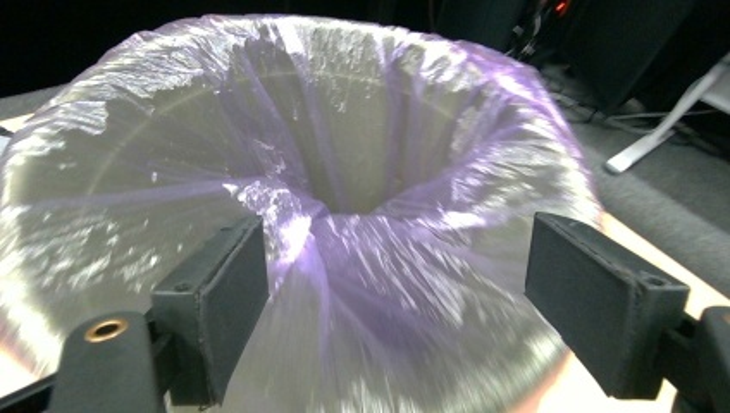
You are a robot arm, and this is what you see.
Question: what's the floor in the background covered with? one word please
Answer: carpet

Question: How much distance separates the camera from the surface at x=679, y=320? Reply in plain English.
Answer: Looks like 6.5 cm.

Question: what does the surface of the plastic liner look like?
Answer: it's shiny and see-through, with lots of wrinkles and folds.

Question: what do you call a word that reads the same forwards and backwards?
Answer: it's called a palindrome, like "level".

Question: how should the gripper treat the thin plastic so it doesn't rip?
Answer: pinch it gently, pull slowly

